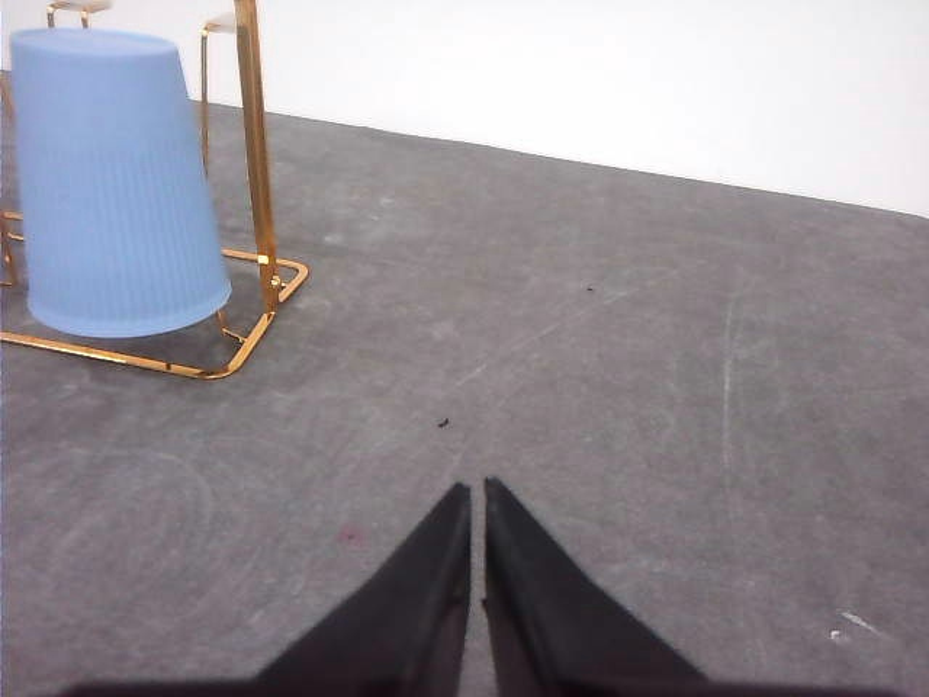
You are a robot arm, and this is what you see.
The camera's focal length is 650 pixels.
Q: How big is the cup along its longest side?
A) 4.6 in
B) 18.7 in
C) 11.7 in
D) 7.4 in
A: A
